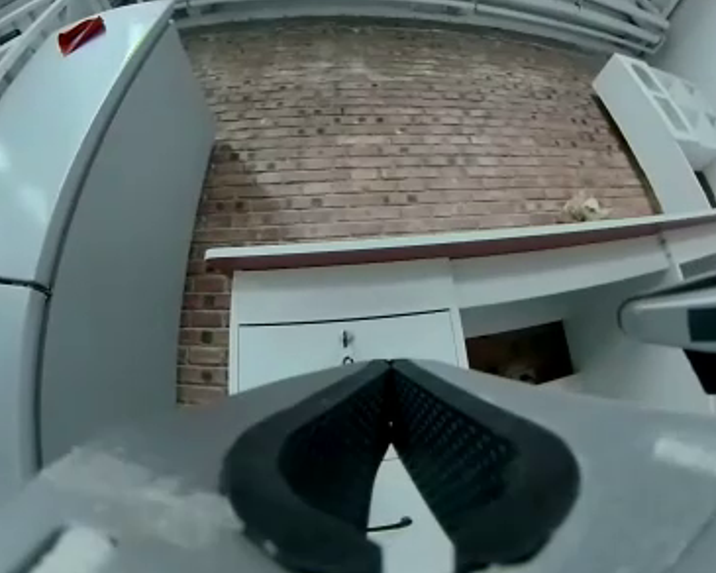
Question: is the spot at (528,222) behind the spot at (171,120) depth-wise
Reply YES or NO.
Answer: YES

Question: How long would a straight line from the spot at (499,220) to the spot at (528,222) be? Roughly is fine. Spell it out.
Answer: five inches

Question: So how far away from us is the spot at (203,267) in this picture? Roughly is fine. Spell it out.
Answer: thirty-eight inches

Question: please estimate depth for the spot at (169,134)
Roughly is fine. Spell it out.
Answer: twenty-eight inches

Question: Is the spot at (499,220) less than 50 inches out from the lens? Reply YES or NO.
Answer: YES

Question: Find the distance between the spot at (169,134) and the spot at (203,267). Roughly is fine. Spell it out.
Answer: eighteen inches

